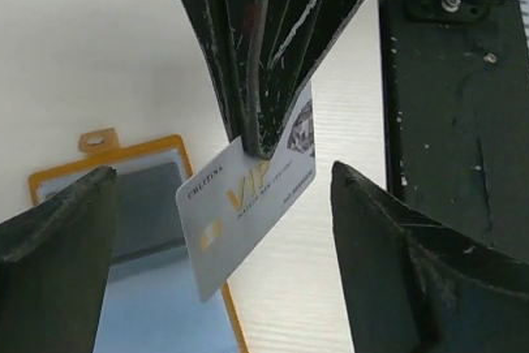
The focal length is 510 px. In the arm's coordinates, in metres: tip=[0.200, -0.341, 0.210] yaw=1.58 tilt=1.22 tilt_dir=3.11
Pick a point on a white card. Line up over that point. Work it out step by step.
White card: at (240, 196)
Where the gripper would land: (216, 195)
Gap right in the picture: about 0.010 m
Gap up in the picture: about 0.002 m
Picture right, in the arm's axes = (cos(yaw), sin(yaw)) = (cos(1.58), sin(1.58)) = (-0.009, 1.000)
Picture up, in the arm's axes = (-sin(yaw), cos(yaw)) = (-1.000, -0.009)
Move = gap right * picture right + gap up * picture up = 0.010 * (-0.009, 1.000) + 0.002 * (-1.000, -0.009) = (-0.002, 0.010) m
Goal = tip + move = (0.200, -0.341) + (-0.002, 0.010) = (0.198, -0.331) m
Length of the move = sqrt((-0.002)^2 + 0.010^2) = 0.010 m
Already lined up (within 0.02 m)? 0.010 < 0.02, so yes
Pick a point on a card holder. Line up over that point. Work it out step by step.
Card holder: at (167, 349)
Where the gripper would land: (216, 195)
Gap right in the picture: about -0.018 m
Gap up in the picture: about -0.063 m
Picture right, in the arm's axes = (cos(yaw), sin(yaw)) = (cos(1.58), sin(1.58)) = (-0.009, 1.000)
Picture up, in the arm's axes = (-sin(yaw), cos(yaw)) = (-1.000, -0.009)
Move = gap right * picture right + gap up * picture up = -0.018 * (-0.009, 1.000) + (-0.063) * (-1.000, -0.009) = (0.063, -0.017) m
Goal = tip + move = (0.200, -0.341) + (0.063, -0.017) = (0.263, -0.358) m
Length of the move = sqrt(0.063^2 + (-0.017)^2) = 0.065 m
Already lined up (within 0.02 m)? 0.065 >= 0.02, so no
